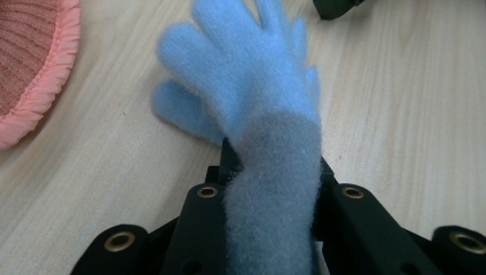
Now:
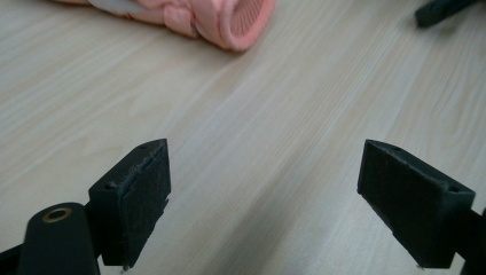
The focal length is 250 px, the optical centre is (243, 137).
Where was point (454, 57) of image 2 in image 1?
[372, 59]
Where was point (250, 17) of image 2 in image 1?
[21, 67]
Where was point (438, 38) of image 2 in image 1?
[350, 28]
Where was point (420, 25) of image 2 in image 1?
[322, 17]
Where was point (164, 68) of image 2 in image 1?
out of view
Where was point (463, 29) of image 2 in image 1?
[376, 12]
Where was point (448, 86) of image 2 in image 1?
[371, 108]
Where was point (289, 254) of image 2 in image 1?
out of view
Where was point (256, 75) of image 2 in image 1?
[65, 173]
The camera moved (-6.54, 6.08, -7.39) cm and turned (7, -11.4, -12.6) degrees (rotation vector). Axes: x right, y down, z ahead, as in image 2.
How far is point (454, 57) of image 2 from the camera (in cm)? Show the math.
Same point in image 1: (372, 59)
Lens distortion: small
With the camera's turn undone = (372, 59) rotated by (-7, 11.4, 12.6) degrees = (451, 122)
Disparity in y = 122 - 57 = 65 px
Pixels from centre = 122 - 137 = -15 px
Depth = (focal length * move down - pixels from centre * move ahead) / disparity = (250 * 6.08 - (-15) * (-7.39)) / 65 = (1520 - 110.85) / 65 = 1409.15 / 65 = 21.7 cm
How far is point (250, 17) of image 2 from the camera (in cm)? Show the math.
Same point in image 1: (21, 67)
Lens distortion: small
With the camera's turn undone = (21, 67) rotated by (-7, 11.4, 12.6) degrees = (116, 72)
Disparity in x = 116 - 250 = -134 px
Pixels from centre = 116 - 243 = -127 px
Depth = (focal length * move right - pixels from centre * move ahead) / disparity = (250 * (-6.54) - (-127) * (-7.39)) / (-134) = (-1635 - 938.53) / (-134) = -2573.53 / (-134) = 19.2 cm
